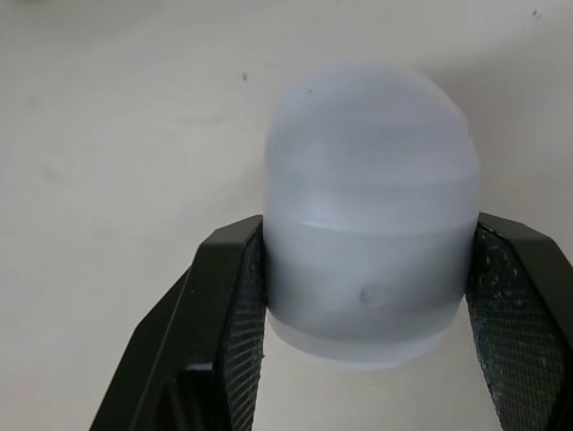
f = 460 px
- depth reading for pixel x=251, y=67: 0.107 m
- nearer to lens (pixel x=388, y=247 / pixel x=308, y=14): pixel x=388, y=247
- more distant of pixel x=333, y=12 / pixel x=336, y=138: pixel x=333, y=12
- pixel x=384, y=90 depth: 0.086 m
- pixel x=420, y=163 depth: 0.077 m
